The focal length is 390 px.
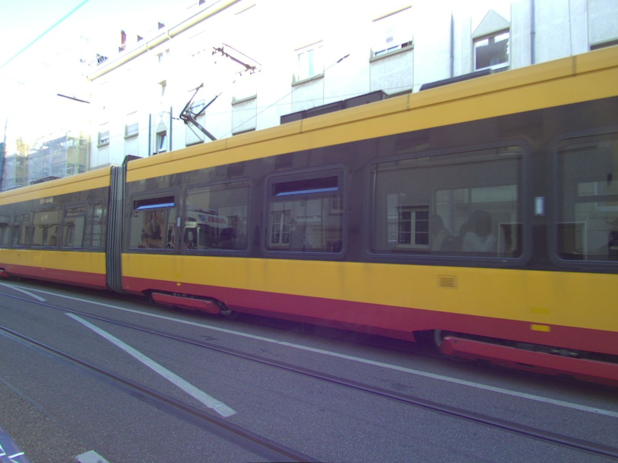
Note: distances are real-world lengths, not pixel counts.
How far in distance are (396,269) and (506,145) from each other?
178 cm

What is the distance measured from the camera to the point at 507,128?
414cm

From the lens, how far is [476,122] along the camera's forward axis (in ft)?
13.9

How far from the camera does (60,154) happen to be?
29.5 m

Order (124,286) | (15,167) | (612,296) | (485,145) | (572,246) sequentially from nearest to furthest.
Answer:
(612,296)
(572,246)
(485,145)
(124,286)
(15,167)

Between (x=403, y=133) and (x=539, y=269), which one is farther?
(x=403, y=133)

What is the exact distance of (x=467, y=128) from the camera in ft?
14.0

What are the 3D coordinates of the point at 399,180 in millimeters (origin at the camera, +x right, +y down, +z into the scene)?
(1114, -615, 4851)

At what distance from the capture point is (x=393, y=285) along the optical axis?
475 cm

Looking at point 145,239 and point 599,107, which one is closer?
point 599,107

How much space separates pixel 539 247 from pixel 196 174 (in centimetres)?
564

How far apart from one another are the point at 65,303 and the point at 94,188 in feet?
9.37

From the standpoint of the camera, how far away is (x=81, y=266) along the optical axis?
978 centimetres

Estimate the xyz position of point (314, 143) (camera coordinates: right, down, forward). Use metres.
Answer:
(0.07, -1.24, 5.59)

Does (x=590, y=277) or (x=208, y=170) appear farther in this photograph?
(x=208, y=170)

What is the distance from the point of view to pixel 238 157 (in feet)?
21.5

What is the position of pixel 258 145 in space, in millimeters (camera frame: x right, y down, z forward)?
(-822, -1372, 6278)

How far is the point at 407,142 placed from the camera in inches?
184

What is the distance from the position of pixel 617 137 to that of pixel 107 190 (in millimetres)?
9690

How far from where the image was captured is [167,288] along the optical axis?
24.5ft

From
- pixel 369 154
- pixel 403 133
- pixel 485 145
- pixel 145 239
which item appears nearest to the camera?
pixel 485 145

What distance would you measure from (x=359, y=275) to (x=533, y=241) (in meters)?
1.98

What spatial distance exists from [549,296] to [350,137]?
2899 millimetres
